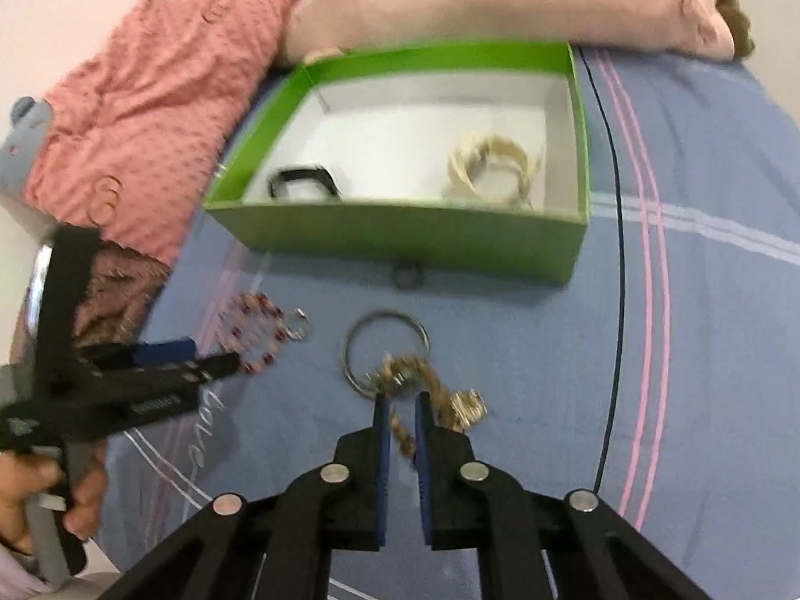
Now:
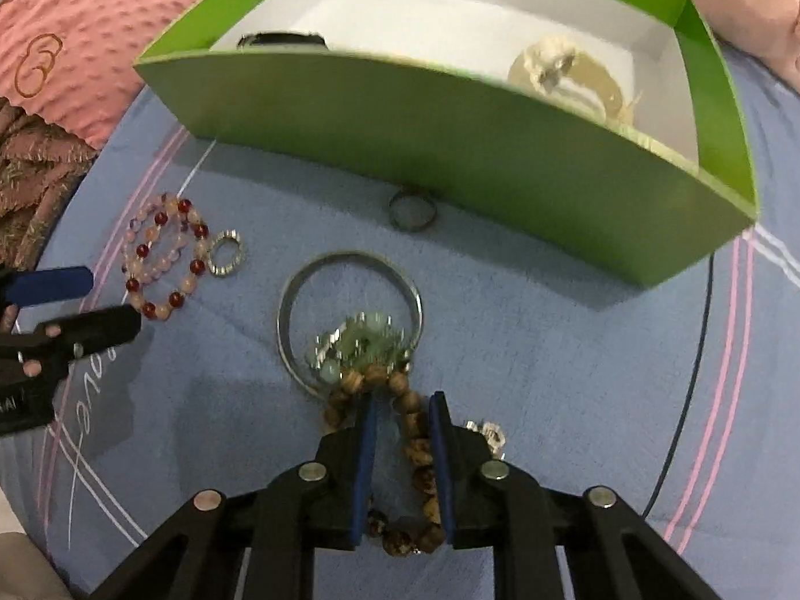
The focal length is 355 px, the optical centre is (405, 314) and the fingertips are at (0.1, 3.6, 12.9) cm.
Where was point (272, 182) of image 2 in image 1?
[316, 275]
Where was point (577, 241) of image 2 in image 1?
[509, 269]
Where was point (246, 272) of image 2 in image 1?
[314, 334]
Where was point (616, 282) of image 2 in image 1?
[544, 286]
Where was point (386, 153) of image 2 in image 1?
[382, 246]
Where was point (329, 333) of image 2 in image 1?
[378, 365]
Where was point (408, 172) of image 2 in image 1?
[400, 253]
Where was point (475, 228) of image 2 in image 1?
[447, 278]
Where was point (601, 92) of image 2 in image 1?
[517, 158]
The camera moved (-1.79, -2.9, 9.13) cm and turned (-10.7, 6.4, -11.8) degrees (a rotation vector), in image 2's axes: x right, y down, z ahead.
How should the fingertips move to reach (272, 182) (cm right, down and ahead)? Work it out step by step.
Match in image 1: (316, 275)
Lens distortion: too large to triangulate
Depth: about 16.3 cm
Right of the camera: about -6.8 cm
Down from the camera: about -6.7 cm
Offset = (right, down, depth) - fingertips = (-6.8, -6.7, 16.3) - (0.1, 3.6, 12.9) = (-6.9, -10.3, 3.4) cm
Between the fingers? no
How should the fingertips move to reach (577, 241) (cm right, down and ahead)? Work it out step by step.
Match in image 1: (509, 269)
Lens distortion: too large to triangulate
Depth: about 12.9 cm
Right of the camera: about 7.0 cm
Down from the camera: about -2.9 cm
Offset = (right, down, depth) - fingertips = (7.0, -2.9, 12.9) - (0.1, 3.6, 12.9) = (6.9, -6.5, 0.0) cm
Between the fingers? no
